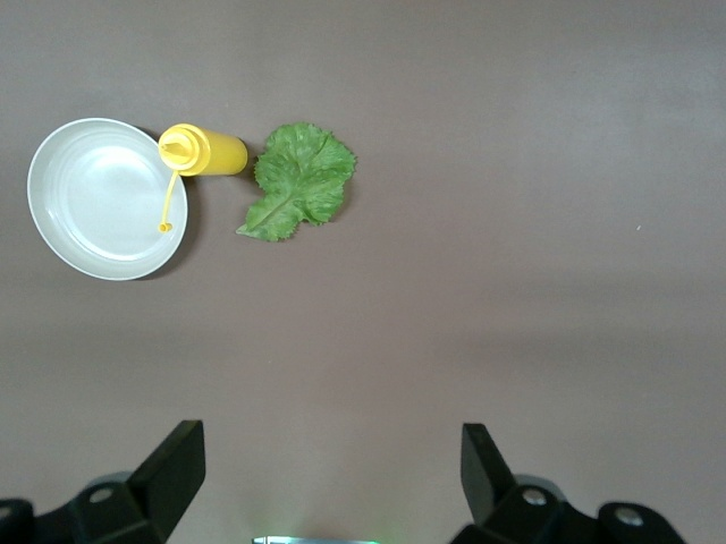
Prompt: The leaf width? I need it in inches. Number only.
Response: 4.4

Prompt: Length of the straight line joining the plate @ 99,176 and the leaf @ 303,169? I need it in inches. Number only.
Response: 10.3

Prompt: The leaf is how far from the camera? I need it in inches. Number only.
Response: 20.9

